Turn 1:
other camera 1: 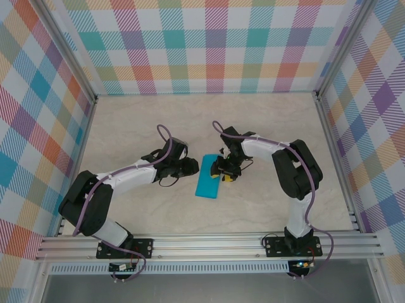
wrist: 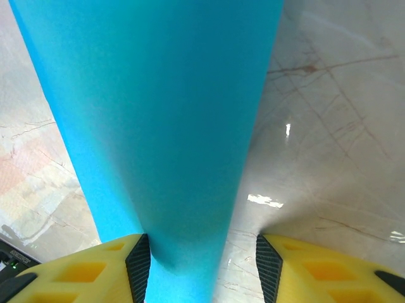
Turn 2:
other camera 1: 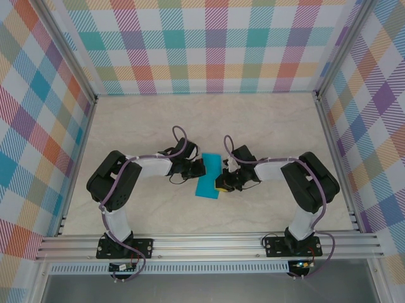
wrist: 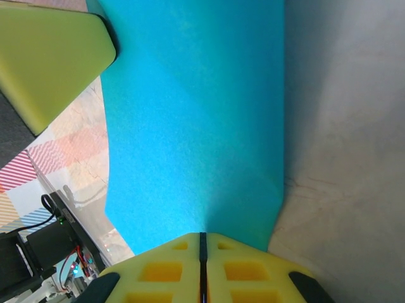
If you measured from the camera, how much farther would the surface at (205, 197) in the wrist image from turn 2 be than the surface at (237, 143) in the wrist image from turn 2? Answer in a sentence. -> The range offset of the surface at (205, 197) in the wrist image from turn 2 beyond the surface at (237, 143) in the wrist image from turn 2 is 0.021 metres.
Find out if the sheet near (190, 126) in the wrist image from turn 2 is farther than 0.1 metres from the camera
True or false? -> False.
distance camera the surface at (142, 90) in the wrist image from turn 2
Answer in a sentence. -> The z-distance from the camera to the surface at (142, 90) in the wrist image from turn 2 is 0.086 metres.
